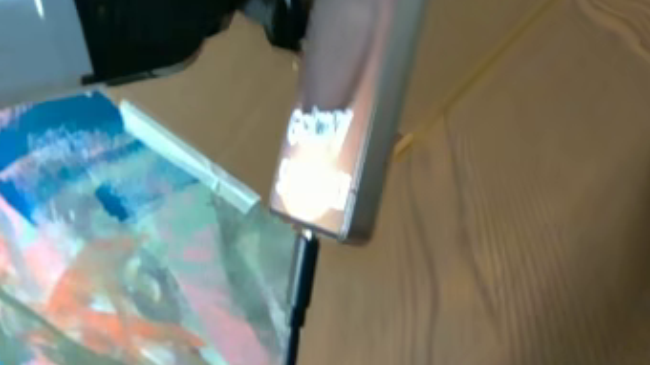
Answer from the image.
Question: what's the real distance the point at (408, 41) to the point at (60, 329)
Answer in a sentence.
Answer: The Euclidean distance from the point at (408, 41) to the point at (60, 329) measures 42.2 in.

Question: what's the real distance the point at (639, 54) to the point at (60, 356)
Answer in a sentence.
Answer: The Euclidean distance from the point at (639, 54) to the point at (60, 356) measures 40.8 in.

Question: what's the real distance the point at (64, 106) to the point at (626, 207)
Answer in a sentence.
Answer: The Euclidean distance from the point at (64, 106) to the point at (626, 207) measures 30.1 in.

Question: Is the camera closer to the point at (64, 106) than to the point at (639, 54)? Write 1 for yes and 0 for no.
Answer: 0

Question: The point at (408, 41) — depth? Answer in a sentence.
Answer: The range from the camera to the point at (408, 41) is 6.4 in.

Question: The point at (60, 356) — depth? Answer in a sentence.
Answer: Looking through the camera, the point at (60, 356) is about 43.3 in away.

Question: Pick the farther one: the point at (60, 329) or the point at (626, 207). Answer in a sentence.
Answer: Between the point at (60, 329) and the point at (626, 207), the greater distance from the camera belongs to the point at (60, 329).

